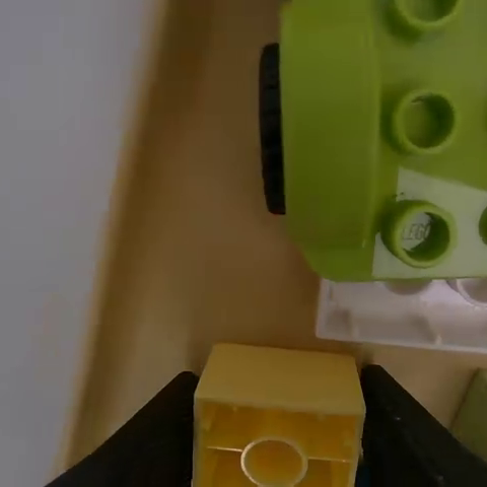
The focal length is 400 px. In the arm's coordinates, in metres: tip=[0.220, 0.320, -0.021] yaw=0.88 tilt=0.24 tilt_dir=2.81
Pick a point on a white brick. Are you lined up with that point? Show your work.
White brick: at (473, 325)
Where the gripper would land: (280, 391)
Error right in the image ≈ 0.046 m
Error up in the image ≈ 0.016 m
Image right, in the arm's axes = (cos(yaw), sin(yaw)) = (cos(0.88), sin(0.88)) = (0.637, 0.771)
Image up, in the arm's axes = (-sin(yaw), cos(yaw)) = (-0.771, 0.637)
Move = error right × image right + error up × image up = 0.046 × (0.637, 0.771) + 0.016 × (-0.771, 0.637) = (0.017, 0.046) m
New position = tip + move = (0.220, 0.320) + (0.017, 0.046) = (0.237, 0.366) m
Distance to move = √(0.017² + 0.046²) = 0.049 m
Lined up (within 0.02 m)? 0.049 ≥ 0.02, so no
